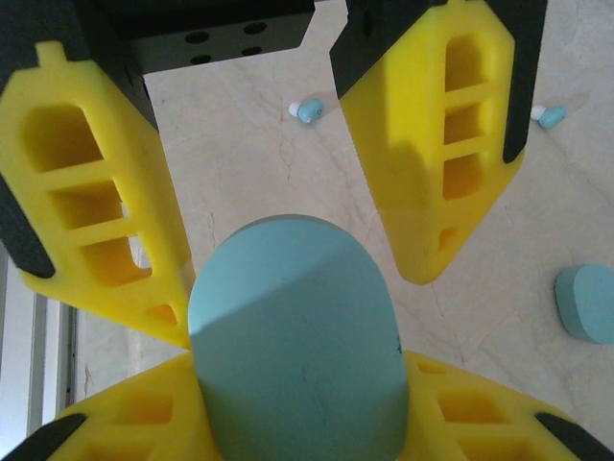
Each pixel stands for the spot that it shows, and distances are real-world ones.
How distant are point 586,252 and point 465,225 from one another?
293 millimetres

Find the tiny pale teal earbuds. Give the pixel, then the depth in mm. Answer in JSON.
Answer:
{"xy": [309, 109], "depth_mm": 299}

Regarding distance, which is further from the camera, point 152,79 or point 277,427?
point 152,79

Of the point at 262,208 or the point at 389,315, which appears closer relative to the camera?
the point at 389,315

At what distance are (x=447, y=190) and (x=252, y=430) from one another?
2.55 inches

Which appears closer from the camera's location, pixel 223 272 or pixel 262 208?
pixel 223 272

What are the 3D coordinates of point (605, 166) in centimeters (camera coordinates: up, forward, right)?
(5.6, 32.0, 26.0)

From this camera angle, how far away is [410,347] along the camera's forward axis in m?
0.285

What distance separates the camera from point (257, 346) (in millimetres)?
70

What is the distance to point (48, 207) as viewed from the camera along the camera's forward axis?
0.062 m

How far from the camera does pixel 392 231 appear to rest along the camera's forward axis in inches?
3.89

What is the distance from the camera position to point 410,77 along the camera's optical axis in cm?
7.2

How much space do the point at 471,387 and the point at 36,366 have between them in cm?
30.1

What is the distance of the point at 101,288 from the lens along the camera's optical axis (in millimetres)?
70

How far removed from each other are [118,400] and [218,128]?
0.267 metres

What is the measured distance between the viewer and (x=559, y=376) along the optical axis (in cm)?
28.7

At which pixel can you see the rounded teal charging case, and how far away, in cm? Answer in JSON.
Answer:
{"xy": [297, 327], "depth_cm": 7.0}

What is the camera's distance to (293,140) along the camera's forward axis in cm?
30.8

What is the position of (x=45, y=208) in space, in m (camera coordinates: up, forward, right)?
(0.004, 0.062, -0.043)
